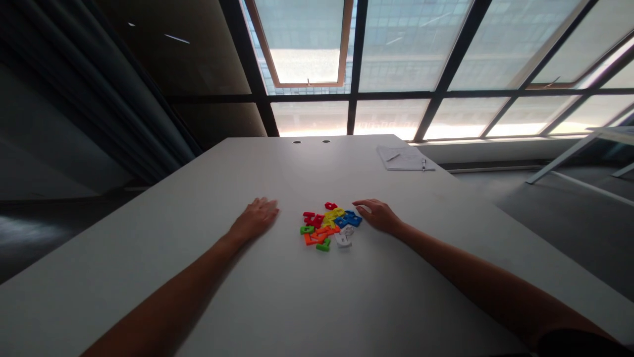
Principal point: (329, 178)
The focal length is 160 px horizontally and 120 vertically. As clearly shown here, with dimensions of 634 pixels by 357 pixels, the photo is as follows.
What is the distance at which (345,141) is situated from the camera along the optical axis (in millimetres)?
1043

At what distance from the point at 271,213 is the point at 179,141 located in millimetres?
1720

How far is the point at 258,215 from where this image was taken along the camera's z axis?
1.409ft

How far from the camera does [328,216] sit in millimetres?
456

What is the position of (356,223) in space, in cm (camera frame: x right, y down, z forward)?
(7.5, 16.7, 43.3)

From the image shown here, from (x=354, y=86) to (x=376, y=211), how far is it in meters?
1.498

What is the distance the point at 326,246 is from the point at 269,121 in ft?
5.295

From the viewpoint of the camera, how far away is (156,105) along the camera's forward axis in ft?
4.074

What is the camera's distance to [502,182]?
176.7cm

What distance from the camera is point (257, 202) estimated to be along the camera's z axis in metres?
0.493

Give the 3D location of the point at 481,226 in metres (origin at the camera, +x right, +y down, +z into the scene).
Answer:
(0.425, 0.180, 0.431)

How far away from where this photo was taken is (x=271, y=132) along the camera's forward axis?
1658 millimetres

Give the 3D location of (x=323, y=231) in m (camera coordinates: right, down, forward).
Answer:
(-0.016, 0.187, 0.412)

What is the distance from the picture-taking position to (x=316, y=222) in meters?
0.438

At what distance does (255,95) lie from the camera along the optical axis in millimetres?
1339
